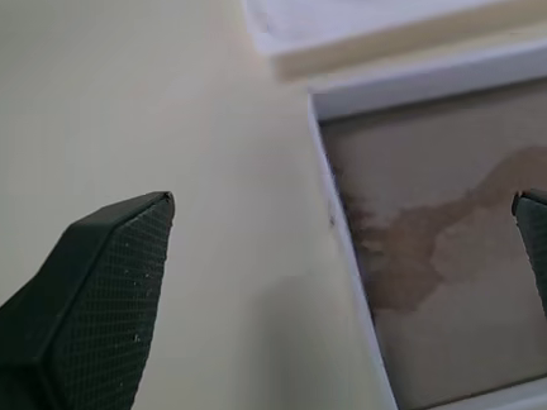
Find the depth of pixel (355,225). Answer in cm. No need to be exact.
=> approximately 15cm
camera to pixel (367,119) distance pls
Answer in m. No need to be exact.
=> approximately 0.16m
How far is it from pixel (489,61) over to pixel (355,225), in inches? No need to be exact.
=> approximately 3in
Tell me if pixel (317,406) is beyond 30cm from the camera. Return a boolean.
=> false
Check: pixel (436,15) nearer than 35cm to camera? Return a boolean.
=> true
